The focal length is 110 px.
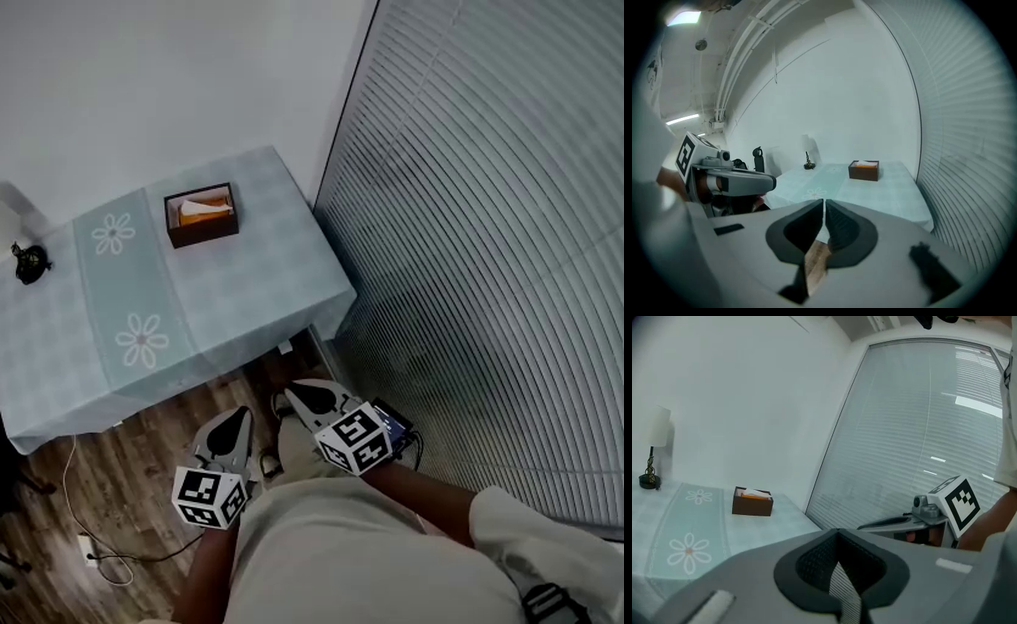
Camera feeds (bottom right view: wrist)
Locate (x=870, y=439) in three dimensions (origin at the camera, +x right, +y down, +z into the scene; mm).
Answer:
(257, -176, 580)

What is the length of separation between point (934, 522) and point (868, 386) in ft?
2.980

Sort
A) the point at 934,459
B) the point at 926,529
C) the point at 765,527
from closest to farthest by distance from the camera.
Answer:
the point at 926,529 < the point at 934,459 < the point at 765,527

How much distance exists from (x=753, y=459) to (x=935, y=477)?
1.041 metres

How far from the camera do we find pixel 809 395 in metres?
0.872

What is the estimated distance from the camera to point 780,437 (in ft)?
2.701

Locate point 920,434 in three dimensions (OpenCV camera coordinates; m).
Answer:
(0.454, -0.184, 0.410)

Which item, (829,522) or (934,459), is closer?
(934,459)

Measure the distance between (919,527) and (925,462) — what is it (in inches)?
17.25

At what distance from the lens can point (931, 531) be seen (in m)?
0.101

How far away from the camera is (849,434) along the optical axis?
0.681 metres

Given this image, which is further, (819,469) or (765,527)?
(819,469)

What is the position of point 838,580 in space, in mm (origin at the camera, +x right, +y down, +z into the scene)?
(44, 492, 359)

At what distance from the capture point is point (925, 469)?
373 millimetres

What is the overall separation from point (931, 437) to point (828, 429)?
64.6 centimetres

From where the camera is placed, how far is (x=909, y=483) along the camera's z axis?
41.1 cm

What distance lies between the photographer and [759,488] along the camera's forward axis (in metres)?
0.797

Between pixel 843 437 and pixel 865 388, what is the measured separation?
1.384ft

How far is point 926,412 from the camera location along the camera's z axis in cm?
39.6

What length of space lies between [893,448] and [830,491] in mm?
435

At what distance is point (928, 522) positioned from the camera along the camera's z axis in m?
0.103

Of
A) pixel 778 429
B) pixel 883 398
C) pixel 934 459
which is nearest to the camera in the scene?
pixel 934 459

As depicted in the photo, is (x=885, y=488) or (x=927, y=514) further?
(x=885, y=488)
